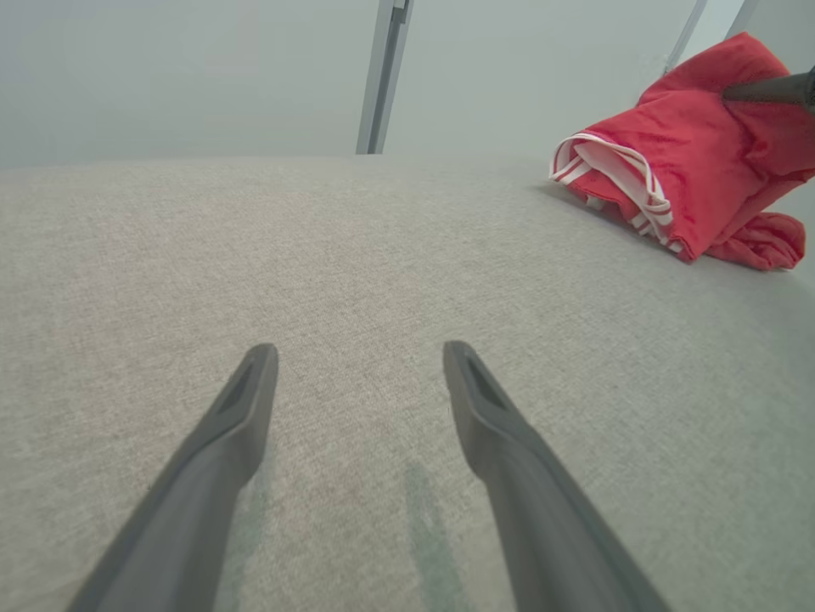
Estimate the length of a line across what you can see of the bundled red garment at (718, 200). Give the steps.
True size ≈ 18.9 cm
Edge pixels: (647, 89), (762, 268)
Size in pixels = √((762 - 647)² + (268 - 89)²) = 213 px
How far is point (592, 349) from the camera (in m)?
0.196
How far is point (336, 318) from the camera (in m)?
0.175
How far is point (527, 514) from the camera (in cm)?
6.3
